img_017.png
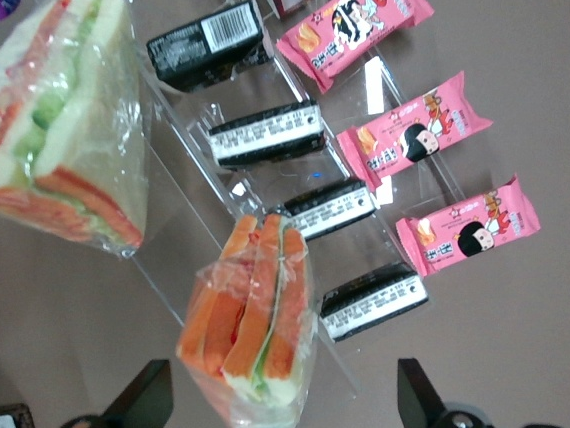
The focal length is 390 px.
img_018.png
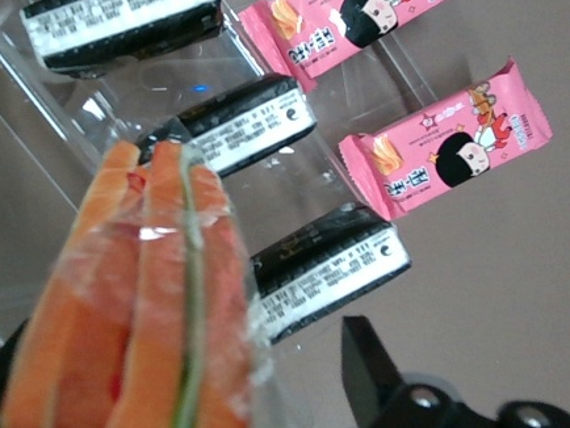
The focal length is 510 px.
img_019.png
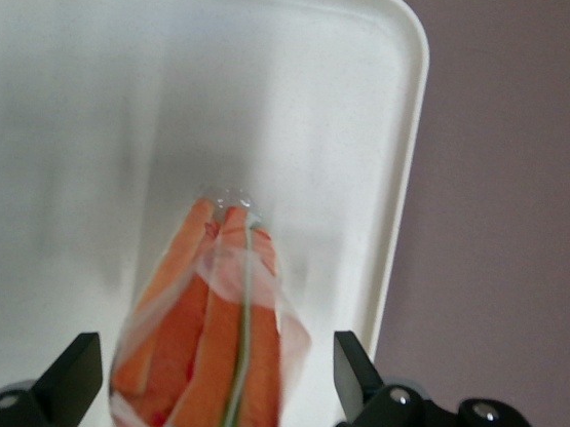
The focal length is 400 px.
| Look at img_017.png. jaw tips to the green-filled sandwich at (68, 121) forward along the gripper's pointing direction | 1.5 centimetres |
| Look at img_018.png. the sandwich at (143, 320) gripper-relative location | 1.0 centimetres left, then 2.1 centimetres up, then 4.3 centimetres back |
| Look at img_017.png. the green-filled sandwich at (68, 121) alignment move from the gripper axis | 9.1 centimetres left, then 9.7 centimetres up |
